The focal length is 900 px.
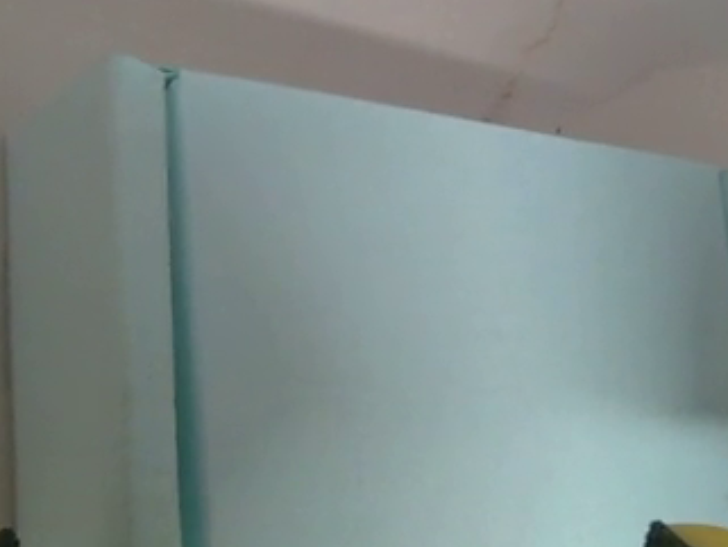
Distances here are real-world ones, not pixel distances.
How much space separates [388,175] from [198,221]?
0.115 feet

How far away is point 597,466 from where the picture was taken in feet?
0.520

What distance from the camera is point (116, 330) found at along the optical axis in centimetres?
10.3

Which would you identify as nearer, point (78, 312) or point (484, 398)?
point (78, 312)

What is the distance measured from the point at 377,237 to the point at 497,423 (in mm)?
37

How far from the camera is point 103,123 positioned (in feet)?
0.347

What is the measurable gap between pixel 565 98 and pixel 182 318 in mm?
160

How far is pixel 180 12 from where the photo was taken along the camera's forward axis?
6.13 inches

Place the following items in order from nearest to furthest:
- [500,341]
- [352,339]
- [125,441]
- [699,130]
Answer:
1. [125,441]
2. [352,339]
3. [500,341]
4. [699,130]

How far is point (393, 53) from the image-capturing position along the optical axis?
0.193 meters

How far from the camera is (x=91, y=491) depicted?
4.22 inches

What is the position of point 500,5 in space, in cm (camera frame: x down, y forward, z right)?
(-6.7, 22.2, 3.4)

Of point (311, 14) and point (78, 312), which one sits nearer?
point (78, 312)

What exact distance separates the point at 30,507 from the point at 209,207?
0.165 ft

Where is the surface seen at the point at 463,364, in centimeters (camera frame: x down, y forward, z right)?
(1.4, 13.8, 1.5)

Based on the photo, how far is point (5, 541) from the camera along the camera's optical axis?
0.294 ft

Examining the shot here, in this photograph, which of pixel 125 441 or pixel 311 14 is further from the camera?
pixel 311 14

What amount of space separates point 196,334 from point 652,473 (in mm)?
102

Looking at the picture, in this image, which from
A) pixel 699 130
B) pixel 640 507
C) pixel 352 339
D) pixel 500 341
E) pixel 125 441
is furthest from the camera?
pixel 699 130

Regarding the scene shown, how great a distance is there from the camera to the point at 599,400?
0.530 ft

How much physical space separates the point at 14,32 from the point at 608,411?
0.119 meters

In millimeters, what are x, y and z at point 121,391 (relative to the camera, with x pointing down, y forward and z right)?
(14, 102, -28)

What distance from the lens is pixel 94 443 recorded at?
0.351ft
